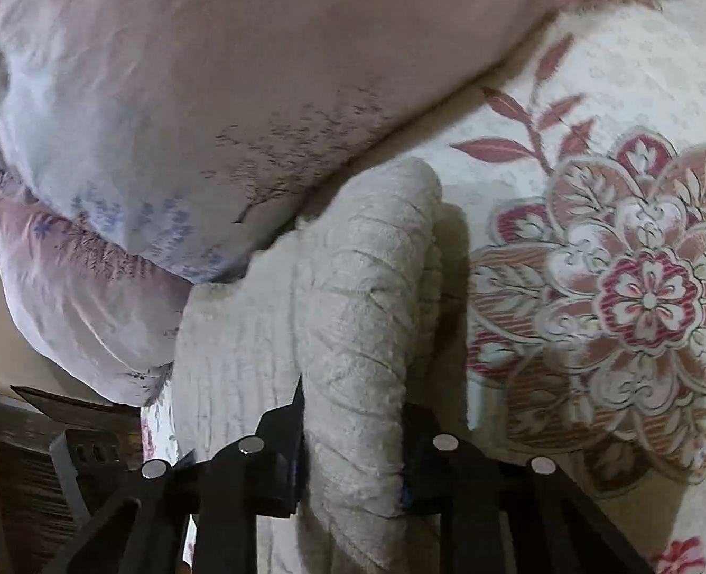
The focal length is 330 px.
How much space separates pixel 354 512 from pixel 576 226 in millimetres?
124

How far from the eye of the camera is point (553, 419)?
0.298 ft

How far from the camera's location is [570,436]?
84 mm

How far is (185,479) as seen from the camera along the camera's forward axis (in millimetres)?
66

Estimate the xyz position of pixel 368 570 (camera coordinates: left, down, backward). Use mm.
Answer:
(-4, 70, -58)

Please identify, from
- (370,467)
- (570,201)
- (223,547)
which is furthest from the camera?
(570,201)

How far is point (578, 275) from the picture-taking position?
3.93 inches

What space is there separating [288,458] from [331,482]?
13 millimetres

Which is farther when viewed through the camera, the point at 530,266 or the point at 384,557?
the point at 530,266

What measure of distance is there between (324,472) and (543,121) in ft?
0.55

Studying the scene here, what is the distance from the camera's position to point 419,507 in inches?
2.43

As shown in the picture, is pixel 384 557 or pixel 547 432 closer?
pixel 384 557

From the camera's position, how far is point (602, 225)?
96mm

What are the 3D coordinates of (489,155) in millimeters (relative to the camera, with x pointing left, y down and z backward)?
(-66, -65, -140)

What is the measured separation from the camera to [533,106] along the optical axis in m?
0.12

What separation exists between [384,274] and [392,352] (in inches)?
0.85

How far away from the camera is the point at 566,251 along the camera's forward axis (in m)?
0.10

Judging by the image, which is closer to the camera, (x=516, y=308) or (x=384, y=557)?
(x=384, y=557)

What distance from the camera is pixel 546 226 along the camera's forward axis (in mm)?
114

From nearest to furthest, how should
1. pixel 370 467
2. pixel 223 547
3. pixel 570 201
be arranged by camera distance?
pixel 223 547, pixel 370 467, pixel 570 201

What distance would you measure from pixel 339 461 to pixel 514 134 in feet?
0.51

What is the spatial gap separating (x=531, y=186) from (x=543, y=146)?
0.02 meters

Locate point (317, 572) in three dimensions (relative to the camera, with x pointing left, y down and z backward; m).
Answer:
(0.010, 0.079, -0.064)
